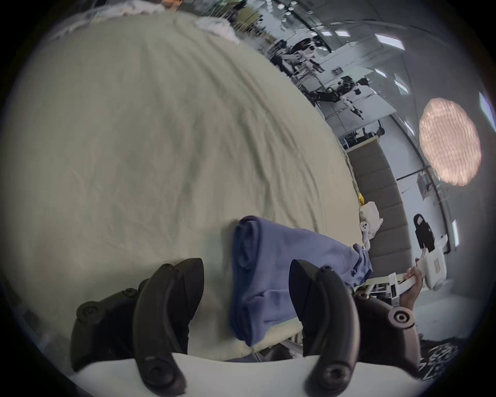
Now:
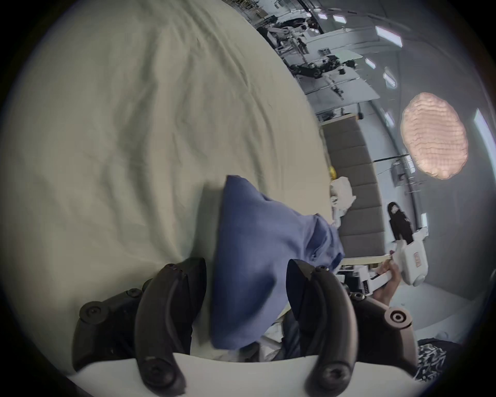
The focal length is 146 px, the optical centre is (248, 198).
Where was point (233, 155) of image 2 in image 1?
[304, 216]
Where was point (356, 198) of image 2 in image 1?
[383, 220]
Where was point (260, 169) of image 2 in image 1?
[315, 220]
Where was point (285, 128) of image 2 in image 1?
[324, 178]
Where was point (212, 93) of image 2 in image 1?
[289, 175]
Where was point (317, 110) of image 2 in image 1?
[341, 133]
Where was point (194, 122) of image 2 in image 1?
[287, 202]
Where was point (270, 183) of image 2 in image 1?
[320, 227]
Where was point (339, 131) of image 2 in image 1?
[363, 157]
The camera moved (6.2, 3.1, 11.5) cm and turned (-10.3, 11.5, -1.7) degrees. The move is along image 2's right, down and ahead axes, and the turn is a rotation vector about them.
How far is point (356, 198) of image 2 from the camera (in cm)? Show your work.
In image 1: (383, 220)
Lens distortion: too large to triangulate
Estimated depth ≈ 80.0 cm
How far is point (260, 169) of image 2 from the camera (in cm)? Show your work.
In image 1: (315, 220)
Lens distortion: too large to triangulate
Estimated depth ≈ 18.2 cm
